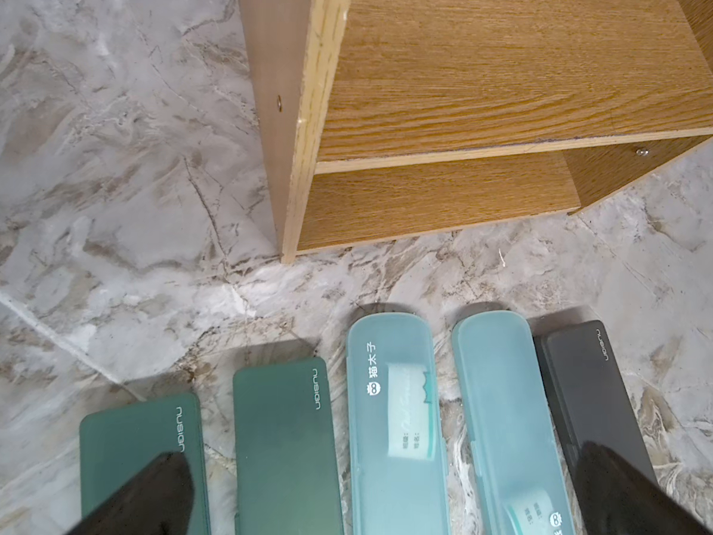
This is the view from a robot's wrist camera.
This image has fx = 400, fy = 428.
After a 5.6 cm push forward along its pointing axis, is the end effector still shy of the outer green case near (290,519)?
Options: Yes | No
Yes
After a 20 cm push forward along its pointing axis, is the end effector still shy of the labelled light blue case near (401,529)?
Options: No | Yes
No
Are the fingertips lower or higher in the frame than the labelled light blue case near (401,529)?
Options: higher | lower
higher
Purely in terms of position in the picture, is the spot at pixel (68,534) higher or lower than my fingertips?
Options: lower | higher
lower
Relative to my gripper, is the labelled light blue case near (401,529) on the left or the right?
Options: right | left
right
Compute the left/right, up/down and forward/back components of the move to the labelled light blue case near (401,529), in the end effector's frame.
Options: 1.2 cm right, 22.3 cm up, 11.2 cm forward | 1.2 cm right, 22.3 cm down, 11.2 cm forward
1.2 cm right, 22.3 cm down, 11.2 cm forward
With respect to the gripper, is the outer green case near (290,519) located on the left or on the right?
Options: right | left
left
